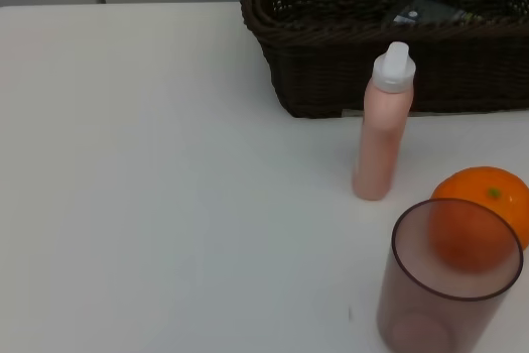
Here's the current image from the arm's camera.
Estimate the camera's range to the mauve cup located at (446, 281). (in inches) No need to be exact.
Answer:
15
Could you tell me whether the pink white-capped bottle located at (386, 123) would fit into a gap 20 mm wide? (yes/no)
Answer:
No.
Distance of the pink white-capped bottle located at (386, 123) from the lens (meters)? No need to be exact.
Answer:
0.43
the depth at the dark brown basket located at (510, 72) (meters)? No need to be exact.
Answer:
0.50
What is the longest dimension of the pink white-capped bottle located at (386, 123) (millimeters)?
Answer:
125
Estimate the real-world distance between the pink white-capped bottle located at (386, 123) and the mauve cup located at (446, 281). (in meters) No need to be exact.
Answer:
0.12
